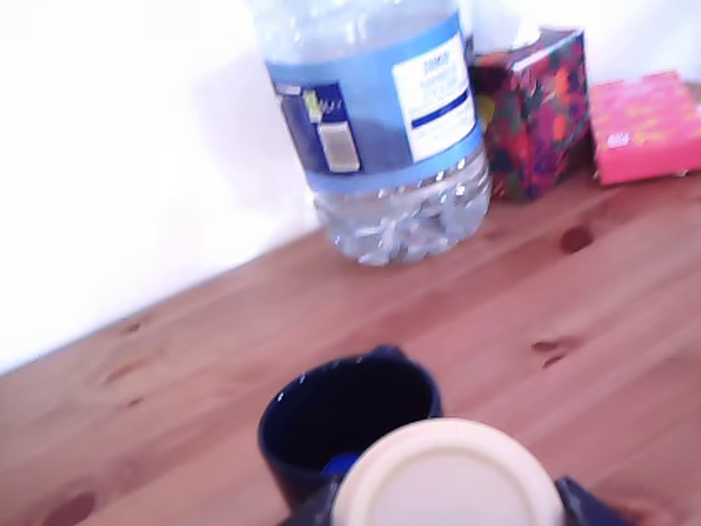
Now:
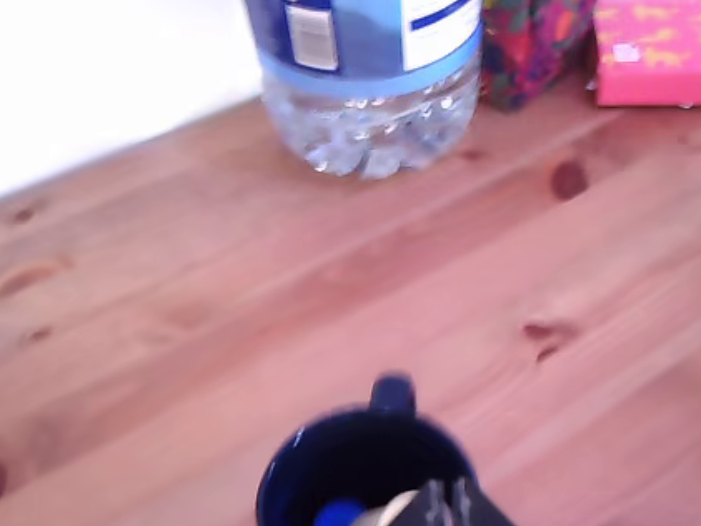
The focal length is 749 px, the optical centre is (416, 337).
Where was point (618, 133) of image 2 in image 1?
[620, 201]
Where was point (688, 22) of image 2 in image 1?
[673, 111]
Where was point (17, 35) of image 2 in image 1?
[128, 189]
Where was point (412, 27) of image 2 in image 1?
[413, 125]
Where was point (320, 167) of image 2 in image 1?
[363, 259]
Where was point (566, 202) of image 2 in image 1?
[574, 254]
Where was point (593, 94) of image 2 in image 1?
[598, 179]
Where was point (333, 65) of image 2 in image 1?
[357, 166]
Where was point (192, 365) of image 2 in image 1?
[250, 407]
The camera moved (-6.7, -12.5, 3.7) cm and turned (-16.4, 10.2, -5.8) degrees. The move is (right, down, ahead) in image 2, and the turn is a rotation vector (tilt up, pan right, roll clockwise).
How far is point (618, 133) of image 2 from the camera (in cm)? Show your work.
Same point in image 1: (620, 201)
Lens distortion: small
With the camera's turn undone = (620, 201) rotated by (16.4, -10.2, 5.8) degrees = (518, -13)
Shift in y = -13 - 133 = -146 px
Pixels from centre = -13 - 337 = -350 px
Depth = (focal length * move down - pixels from centre * move ahead) / shift = (749 * (-12.5) - (-350) * 3.7) / (-146) = (-9362.5 - (-1295)) / (-146) = -8067.5 / (-146) = 55.3 cm
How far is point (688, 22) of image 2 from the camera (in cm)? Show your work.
Same point in image 1: (673, 111)
Lens distortion: small
With the camera's turn undone = (673, 111) rotated by (16.4, -10.2, 5.8) degrees = (589, -109)
Shift in y = -109 - 22 = -131 px
Pixels from centre = -109 - 337 = -446 px
Depth = (focal length * move down - pixels from centre * move ahead) / shift = (749 * (-12.5) - (-446) * 3.7) / (-131) = (-9362.5 - (-1650.2)) / (-131) = -7712.3 / (-131) = 58.9 cm
